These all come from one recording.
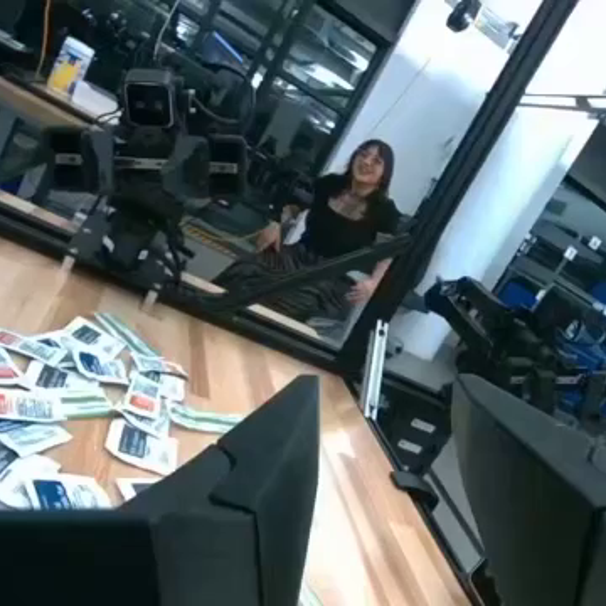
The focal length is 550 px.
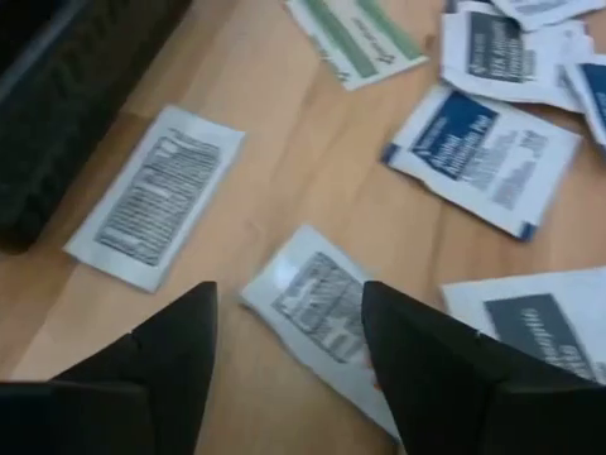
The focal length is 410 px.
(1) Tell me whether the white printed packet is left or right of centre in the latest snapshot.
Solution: right
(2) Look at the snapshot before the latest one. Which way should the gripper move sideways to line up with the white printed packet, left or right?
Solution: left
